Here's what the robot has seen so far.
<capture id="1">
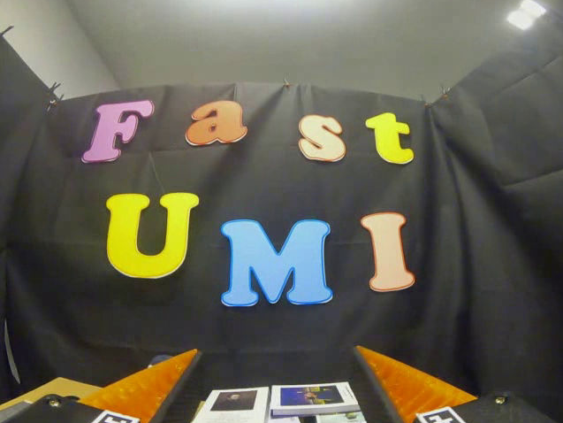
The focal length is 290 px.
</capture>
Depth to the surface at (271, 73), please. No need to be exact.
2.47 m from the camera.

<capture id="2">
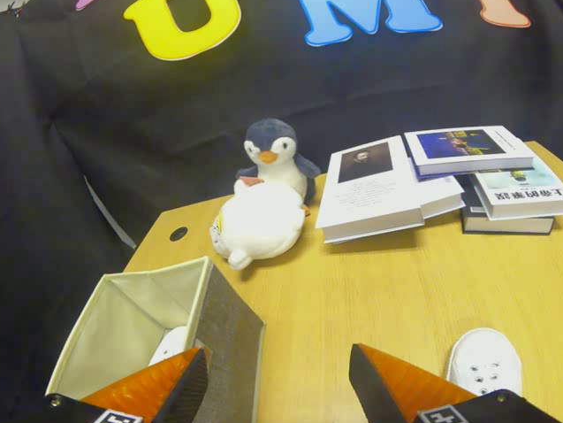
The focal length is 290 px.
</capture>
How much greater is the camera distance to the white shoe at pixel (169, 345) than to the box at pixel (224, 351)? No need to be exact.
Something like 0.12 m.

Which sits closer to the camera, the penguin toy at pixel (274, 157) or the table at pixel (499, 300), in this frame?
It's the table.

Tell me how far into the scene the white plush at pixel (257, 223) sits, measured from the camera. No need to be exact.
Roughly 0.48 m from the viewpoint.

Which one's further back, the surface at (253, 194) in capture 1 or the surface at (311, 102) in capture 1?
The surface at (311, 102) in capture 1 is the more distant one.

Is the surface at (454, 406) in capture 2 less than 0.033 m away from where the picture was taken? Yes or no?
No

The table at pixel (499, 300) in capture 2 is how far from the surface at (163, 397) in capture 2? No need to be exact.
It's about 0.39 m.

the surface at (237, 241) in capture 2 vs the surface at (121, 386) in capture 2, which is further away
I'd go with the surface at (237, 241) in capture 2.

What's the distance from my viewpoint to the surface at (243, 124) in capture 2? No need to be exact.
The surface at (243, 124) in capture 2 sits about 0.78 m away.

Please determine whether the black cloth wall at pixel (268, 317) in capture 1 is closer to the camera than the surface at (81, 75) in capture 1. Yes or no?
Yes

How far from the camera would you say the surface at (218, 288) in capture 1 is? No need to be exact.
That's 0.89 m.

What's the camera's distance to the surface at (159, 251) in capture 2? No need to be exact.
About 0.71 m from the camera.

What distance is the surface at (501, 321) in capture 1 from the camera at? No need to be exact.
It's roughly 0.60 m from the lens.

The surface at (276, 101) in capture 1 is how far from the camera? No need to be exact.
Maybe 1.19 m.

